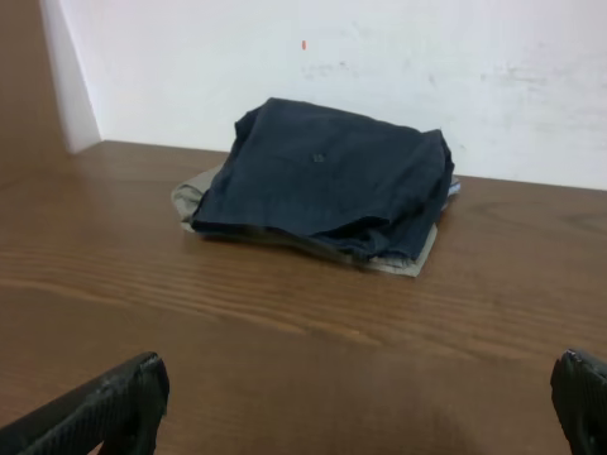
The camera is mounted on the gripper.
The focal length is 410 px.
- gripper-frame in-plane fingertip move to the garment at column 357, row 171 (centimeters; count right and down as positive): [-0.5, 6.4]
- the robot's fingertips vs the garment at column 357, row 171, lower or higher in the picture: lower
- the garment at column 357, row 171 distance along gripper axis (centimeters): 34.2
